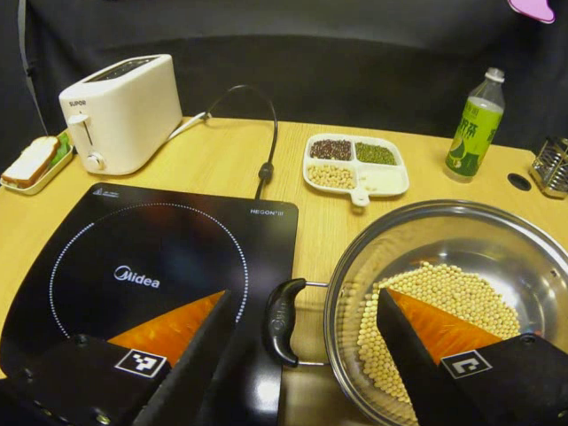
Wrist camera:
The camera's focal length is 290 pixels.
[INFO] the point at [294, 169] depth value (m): 0.378
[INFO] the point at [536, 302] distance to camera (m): 0.180
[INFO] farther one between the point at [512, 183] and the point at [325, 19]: point at [325, 19]
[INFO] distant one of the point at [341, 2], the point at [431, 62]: point at [431, 62]
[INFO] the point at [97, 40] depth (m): 0.451
